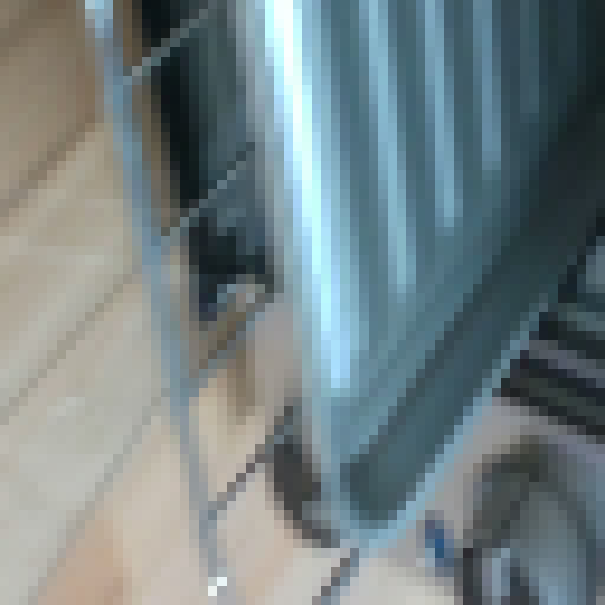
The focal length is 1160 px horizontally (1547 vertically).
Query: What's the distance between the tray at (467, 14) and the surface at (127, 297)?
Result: A straight line from the tray at (467, 14) to the surface at (127, 297) would be 124 millimetres long.
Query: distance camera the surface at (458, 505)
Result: Measured from the camera, the surface at (458, 505) is 330 millimetres away.
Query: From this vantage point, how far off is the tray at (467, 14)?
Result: The distance from the camera to the tray at (467, 14) is 281 millimetres.
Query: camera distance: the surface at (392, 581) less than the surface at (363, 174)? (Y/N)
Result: N
